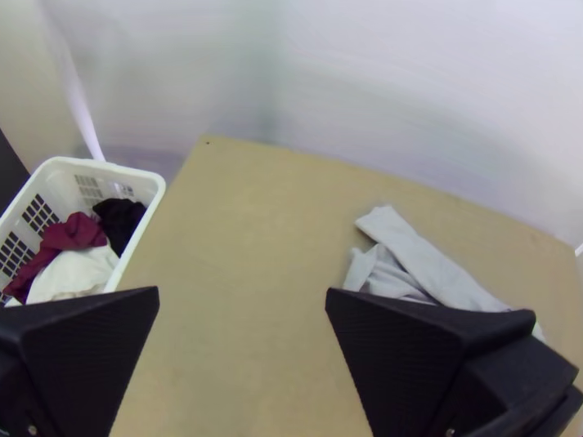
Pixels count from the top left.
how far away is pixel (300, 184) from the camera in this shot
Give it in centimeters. 54.5
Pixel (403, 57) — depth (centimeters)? 45.3
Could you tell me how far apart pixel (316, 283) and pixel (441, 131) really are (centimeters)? 44.7
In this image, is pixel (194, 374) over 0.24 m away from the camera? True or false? True.
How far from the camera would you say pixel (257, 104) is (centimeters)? 59.6
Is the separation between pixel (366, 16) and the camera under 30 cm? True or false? False.
